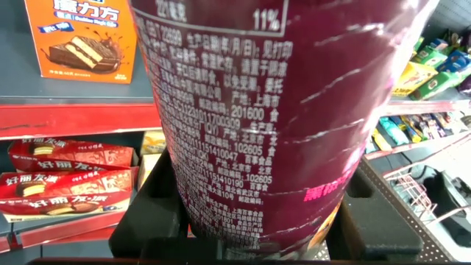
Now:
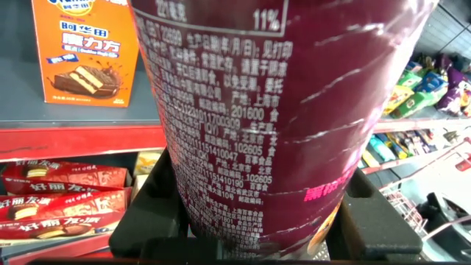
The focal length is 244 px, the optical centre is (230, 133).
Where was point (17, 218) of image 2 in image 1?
[25, 195]
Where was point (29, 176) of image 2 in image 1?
[35, 153]
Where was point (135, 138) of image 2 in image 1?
[139, 116]
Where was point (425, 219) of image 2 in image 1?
[434, 204]
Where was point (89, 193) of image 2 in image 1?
[96, 172]
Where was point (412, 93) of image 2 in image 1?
[435, 72]
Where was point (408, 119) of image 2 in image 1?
[427, 101]
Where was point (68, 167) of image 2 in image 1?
[74, 145]
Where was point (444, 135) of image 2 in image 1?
[461, 119]
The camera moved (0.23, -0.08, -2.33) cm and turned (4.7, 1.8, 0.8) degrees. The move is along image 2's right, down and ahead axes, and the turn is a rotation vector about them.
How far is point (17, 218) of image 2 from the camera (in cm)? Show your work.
In image 1: (25, 195)
Lens distortion: small
Without the rotation = (25, 195) rotated by (-4.7, -1.8, -0.8) degrees = (7, 222)
Parallax in x = 7 - 17 = -10 px
Pixels from centre = 7 - 230 = -223 px
Depth = (focal length × move right - pixels from centre × move ahead) / parallax = (244 × 0.23 - (-223) × (-2.33)) / (-10) = (56.12 - 519.59) / (-10) = -463.47 / (-10) = 46.3 cm
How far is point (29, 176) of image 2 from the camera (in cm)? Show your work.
In image 1: (35, 153)
Lens distortion: small
Without the rotation = (35, 153) rotated by (-4.7, -1.8, -0.8) degrees = (20, 177)
Parallax in x = 20 - 29 = -9 px, too small to triangulate
Depth ≈ 50.9 cm
